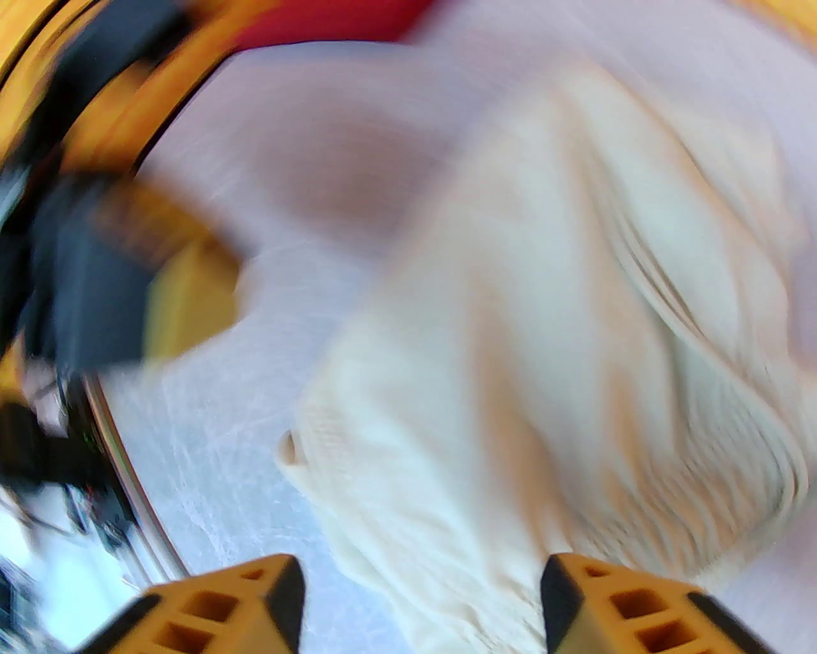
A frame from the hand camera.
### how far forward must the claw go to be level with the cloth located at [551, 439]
8.6 centimeters

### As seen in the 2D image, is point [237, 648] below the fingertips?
Yes

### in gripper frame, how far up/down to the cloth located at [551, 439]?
Down: 3.4 centimeters

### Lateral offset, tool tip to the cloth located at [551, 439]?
Right: 6.1 centimeters

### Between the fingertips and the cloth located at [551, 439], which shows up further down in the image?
The fingertips

